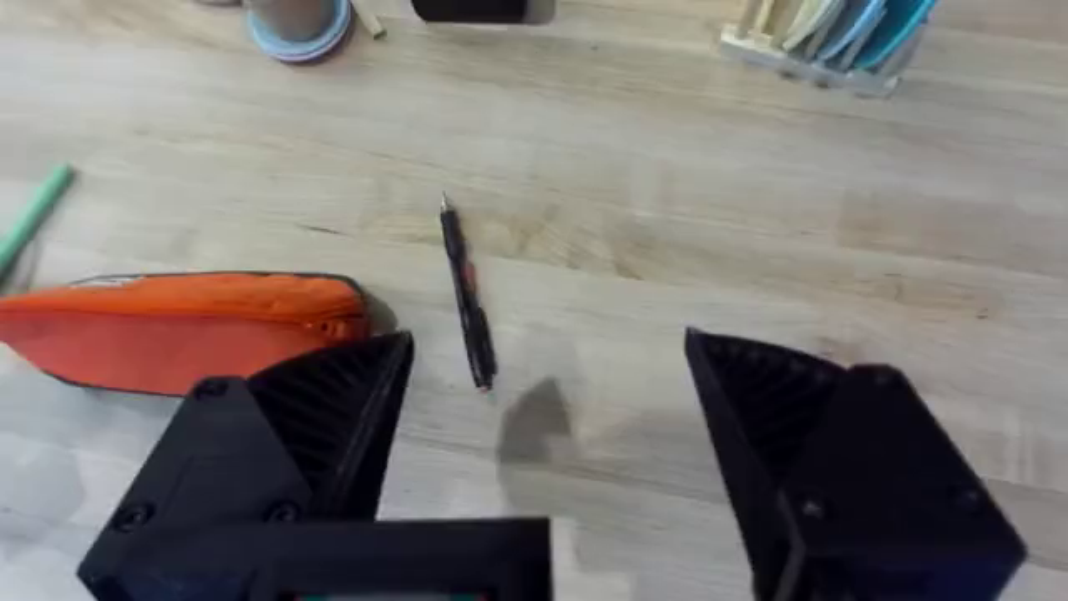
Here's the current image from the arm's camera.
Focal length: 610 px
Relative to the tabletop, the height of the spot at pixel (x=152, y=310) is 0.085 metres.
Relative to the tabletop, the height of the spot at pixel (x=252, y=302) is 0.080 metres.
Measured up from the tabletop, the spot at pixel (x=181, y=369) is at 0.053 metres.
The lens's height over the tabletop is 0.410 metres.
